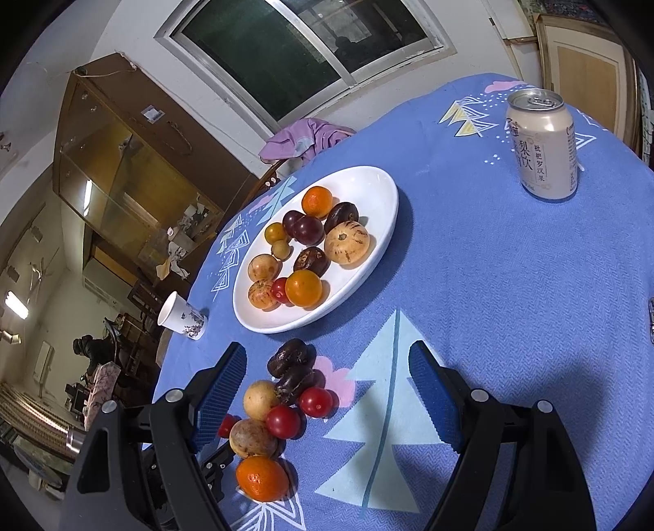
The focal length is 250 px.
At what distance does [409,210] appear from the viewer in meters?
0.268

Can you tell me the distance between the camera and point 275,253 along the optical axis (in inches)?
13.75

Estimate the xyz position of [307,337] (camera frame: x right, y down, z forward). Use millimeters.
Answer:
(-22, 61, 256)

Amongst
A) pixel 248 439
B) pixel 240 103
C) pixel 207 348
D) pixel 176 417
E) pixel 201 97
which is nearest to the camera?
pixel 176 417

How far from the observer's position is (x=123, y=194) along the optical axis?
1148 millimetres

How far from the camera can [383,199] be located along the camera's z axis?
0.277 metres

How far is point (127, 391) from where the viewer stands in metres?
2.337

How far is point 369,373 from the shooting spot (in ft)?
0.630

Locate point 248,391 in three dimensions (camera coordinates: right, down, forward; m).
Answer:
(-0.079, 0.112, 0.222)

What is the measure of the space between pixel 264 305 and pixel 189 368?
0.802 ft

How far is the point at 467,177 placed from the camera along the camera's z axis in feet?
0.778

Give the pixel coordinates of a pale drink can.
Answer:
(543, 147)

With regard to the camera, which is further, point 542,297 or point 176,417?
point 542,297

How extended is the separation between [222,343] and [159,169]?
3.988 ft

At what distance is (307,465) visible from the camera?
17.1cm

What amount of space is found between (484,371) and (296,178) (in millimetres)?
522

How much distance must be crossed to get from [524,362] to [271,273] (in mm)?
305

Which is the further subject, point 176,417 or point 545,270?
point 545,270
